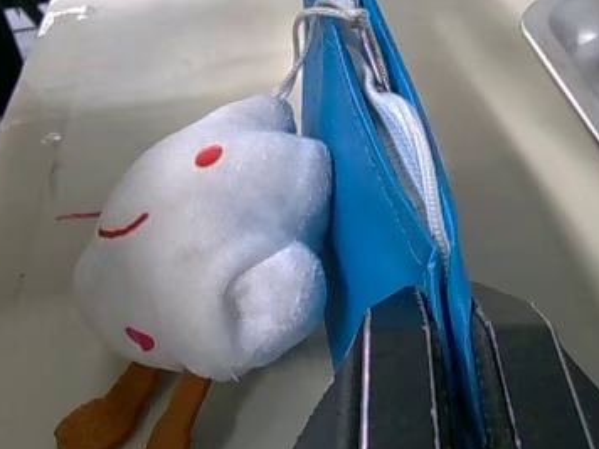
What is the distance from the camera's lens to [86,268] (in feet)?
0.557

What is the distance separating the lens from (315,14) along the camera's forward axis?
0.178m

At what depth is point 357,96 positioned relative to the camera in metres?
0.145

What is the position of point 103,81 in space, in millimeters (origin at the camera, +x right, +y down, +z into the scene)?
(-93, -68, 331)

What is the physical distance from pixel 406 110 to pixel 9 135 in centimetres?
22.8

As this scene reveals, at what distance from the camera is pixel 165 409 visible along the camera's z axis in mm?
170

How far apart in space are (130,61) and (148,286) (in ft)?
0.714

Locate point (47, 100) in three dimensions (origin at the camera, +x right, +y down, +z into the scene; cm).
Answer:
(-11.6, -5.7, 32.3)

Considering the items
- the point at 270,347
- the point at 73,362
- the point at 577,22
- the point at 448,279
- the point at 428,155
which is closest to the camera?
the point at 448,279

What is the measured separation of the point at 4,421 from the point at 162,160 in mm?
81

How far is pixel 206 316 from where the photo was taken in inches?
5.80

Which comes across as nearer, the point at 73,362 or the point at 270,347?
the point at 270,347

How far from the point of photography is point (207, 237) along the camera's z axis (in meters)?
0.151

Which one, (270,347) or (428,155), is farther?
(270,347)

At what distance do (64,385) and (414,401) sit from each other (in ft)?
0.477

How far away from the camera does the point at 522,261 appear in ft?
0.629

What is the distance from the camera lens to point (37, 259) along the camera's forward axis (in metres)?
0.231

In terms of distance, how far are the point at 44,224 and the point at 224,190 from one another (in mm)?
117

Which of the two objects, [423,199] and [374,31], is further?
[374,31]

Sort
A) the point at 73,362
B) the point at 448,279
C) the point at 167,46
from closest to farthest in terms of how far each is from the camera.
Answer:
the point at 448,279 → the point at 73,362 → the point at 167,46

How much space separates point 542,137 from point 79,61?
0.235 metres

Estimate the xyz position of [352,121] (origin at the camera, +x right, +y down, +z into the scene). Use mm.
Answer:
(12, -23, 147)

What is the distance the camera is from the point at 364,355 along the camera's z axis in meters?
0.071
